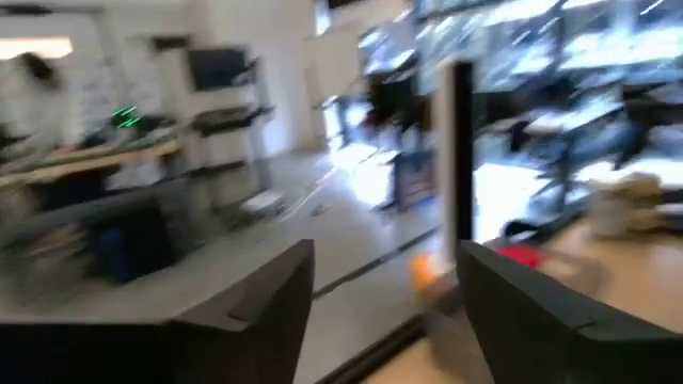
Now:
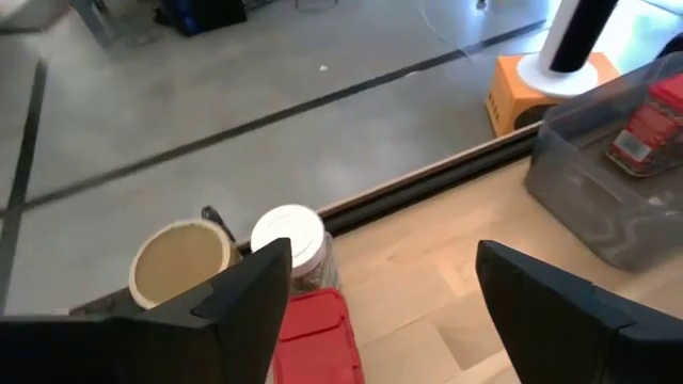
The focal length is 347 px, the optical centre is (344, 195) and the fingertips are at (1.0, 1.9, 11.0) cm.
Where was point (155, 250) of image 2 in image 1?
out of view
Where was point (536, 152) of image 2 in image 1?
[427, 332]
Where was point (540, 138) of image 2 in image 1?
[425, 322]
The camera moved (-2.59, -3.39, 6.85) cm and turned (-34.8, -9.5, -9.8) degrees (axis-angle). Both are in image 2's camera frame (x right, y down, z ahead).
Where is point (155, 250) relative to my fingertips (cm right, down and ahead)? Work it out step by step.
Match in image 1: out of view, so can't triangulate
Estimated depth: about 20.9 cm
Right of the camera = (x - centre x) * depth / focal length = (155 - 344) * 20.9 / 347 = -11.4 cm
Down from the camera = (y - centre y) * depth / focal length = (250 - 195) * 20.9 / 347 = 3.3 cm
Offset = (right, down, depth) - fingertips = (-11.4, 3.3, 20.9) - (1.0, 1.9, 11.0) = (-12.4, 1.4, 9.9) cm
If I closed now, would that point be between the fingertips? no
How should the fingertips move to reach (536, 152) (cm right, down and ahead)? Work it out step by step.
Match in image 1: (427, 332)
Lens distortion: small
Corrected for the turn = (427, 332) rotated by (34.8, 9.5, 9.8) degrees = (479, 132)
Parallax in x = 479 - 536 = -57 px
Pixels from centre = 479 - 344 = 135 px
Depth = (focal length * move right - pixels from centre * move ahead) / parallax = (347 * (-2.59) - 135 * 6.85) / (-57) = (-898.73 - 924.75) / (-57) = -1823.48 / (-57) = 32.0 cm
Right of the camera: about 17.9 cm
Down from the camera: about -4.1 cm
Offset = (right, down, depth) - fingertips = (17.9, -4.1, 32.0) - (1.0, 1.9, 11.0) = (16.9, -6.0, 21.0) cm
If I closed now, would that point be between the fingertips? no
